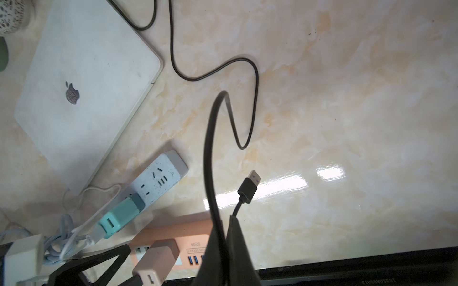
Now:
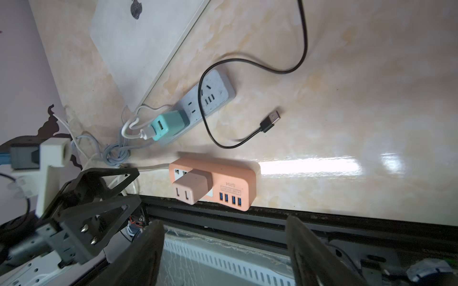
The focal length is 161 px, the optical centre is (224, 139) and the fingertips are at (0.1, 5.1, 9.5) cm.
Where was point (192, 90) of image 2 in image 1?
[143, 173]
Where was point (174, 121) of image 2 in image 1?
[126, 213]
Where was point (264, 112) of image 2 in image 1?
[217, 183]
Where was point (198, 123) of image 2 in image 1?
[154, 203]
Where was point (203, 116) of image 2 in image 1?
[158, 197]
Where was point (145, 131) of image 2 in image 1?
[92, 237]
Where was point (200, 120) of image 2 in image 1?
[156, 201]
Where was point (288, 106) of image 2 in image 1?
[236, 176]
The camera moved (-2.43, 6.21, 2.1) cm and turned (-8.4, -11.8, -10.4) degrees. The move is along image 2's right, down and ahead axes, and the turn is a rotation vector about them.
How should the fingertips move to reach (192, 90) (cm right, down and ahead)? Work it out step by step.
In image 1: (143, 173)
Lens distortion: small, but non-square pixels can throw off triangulation
Estimated depth: about 24.5 cm
Right of the camera: about -4.9 cm
Down from the camera: about -7.1 cm
From the fingertips = (right, down, depth) - fingertips = (-4.9, -7.1, 24.5) - (0.1, 5.1, 9.5) = (-5.0, -12.2, 15.0) cm
Would the fingertips close on that exact spot? no
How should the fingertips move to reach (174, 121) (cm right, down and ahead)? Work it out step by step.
In image 1: (126, 213)
Lens distortion: small, but non-square pixels can throw off triangulation
Estimated depth: about 23.5 cm
Right of the camera = (x - centre x) * depth / focal length = (174 - 224) * 23.5 / 161 = -7.3 cm
Down from the camera = (y - centre y) * depth / focal length = (121 - 139) * 23.5 / 161 = -2.6 cm
From the fingertips = (right, down, depth) - fingertips = (-7.3, -2.6, 23.5) - (0.1, 5.1, 9.5) = (-7.4, -7.7, 14.0) cm
Would the fingertips close on that exact spot? no
